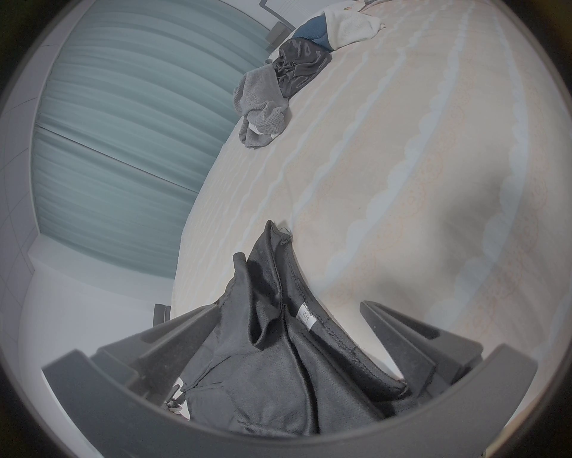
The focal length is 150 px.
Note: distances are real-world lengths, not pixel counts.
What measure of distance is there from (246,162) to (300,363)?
405 mm

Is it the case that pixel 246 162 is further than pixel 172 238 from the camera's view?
No

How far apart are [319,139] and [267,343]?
0.235 m

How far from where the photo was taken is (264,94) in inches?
10.44

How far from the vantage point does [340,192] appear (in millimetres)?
133

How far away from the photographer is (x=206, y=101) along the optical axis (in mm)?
968

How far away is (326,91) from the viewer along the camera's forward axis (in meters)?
0.204

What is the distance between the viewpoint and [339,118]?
6.33 inches

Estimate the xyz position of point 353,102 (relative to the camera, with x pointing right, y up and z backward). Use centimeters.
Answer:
(8.5, 15.9, -15.0)

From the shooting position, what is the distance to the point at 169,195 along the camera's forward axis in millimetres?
1340

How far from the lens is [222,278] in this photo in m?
0.270

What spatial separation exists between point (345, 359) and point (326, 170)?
16.6cm

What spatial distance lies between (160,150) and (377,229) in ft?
5.537

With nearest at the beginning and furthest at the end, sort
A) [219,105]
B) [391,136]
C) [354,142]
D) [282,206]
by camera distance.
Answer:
[391,136] → [354,142] → [282,206] → [219,105]

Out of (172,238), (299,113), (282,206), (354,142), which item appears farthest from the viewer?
(172,238)

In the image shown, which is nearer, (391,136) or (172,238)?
(391,136)

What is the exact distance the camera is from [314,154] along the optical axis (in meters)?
0.176

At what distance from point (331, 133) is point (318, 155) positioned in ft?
0.111

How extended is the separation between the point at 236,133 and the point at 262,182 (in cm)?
69.8

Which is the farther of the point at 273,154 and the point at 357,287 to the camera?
the point at 273,154

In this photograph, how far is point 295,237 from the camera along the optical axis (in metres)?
0.160

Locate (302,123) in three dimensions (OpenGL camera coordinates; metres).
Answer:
(0.028, 0.174, -0.223)

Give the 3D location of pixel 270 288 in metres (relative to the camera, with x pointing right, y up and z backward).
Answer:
(-0.016, -0.059, -0.149)
